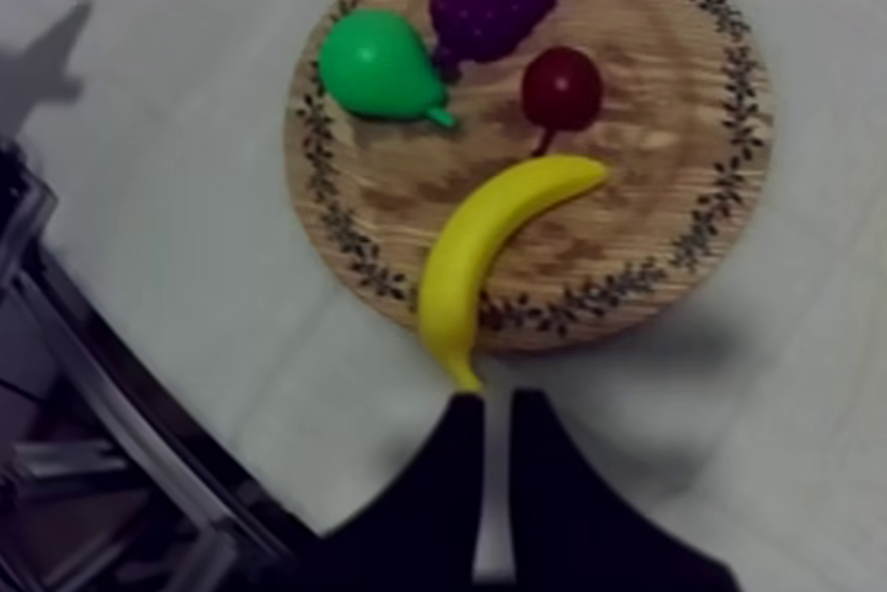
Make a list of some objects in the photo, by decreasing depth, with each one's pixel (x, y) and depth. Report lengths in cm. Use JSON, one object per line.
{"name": "green toy pear", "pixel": [374, 63], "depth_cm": 37.5}
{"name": "red toy cherry", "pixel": [562, 89], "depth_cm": 37.3}
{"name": "yellow toy banana", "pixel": [457, 265], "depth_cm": 35.9}

